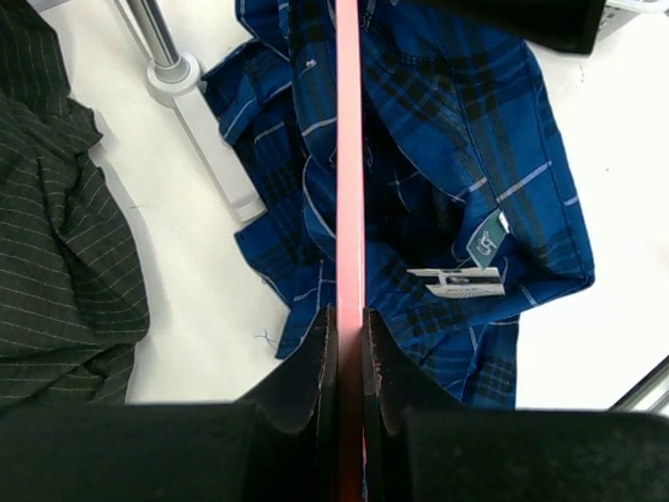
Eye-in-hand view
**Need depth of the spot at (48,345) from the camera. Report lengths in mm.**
359 millimetres.

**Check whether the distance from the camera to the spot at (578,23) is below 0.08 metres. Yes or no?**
No.

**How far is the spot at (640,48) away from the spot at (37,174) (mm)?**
686 millimetres.

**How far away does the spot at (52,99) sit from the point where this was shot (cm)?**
49.2 centimetres.

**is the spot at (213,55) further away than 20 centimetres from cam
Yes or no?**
Yes.

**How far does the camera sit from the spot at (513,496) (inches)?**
1.3 inches.

